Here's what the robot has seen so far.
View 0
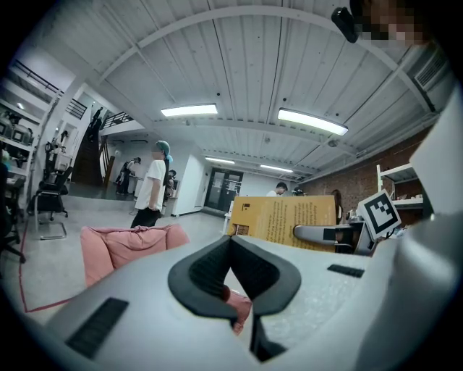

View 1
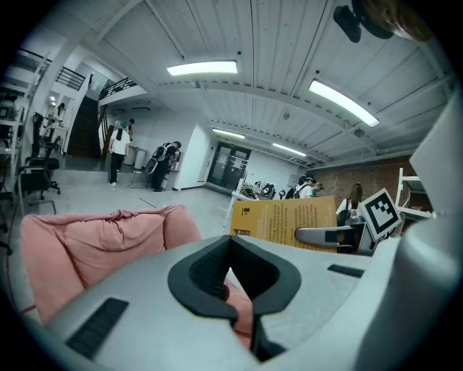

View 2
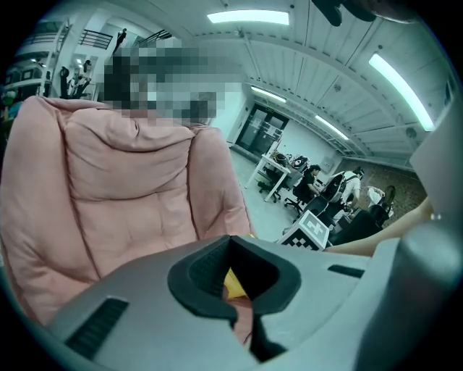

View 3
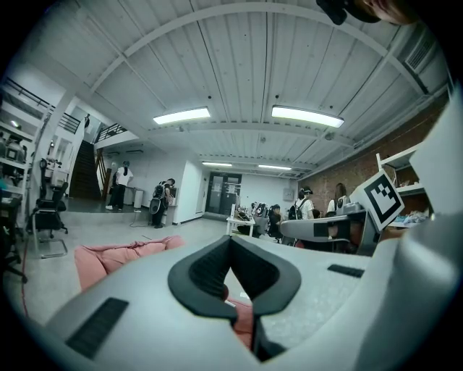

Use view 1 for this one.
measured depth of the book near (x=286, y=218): 0.7 feet
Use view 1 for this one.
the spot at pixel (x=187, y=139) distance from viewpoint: 10.5 feet
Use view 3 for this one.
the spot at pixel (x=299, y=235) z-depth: 0.4 feet
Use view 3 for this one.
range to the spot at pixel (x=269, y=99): 5.0 feet
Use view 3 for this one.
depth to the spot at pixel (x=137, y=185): 12.0 feet
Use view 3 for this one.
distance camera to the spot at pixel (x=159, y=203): 9.1 feet
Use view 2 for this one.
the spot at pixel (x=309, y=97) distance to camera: 7.2 feet
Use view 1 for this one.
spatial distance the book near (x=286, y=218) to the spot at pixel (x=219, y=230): 6.7 feet
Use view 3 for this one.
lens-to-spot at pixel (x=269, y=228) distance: 8.5 feet
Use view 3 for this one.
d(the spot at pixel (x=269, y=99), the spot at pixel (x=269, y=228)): 9.3 feet
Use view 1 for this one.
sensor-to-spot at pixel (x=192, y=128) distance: 10.4 feet
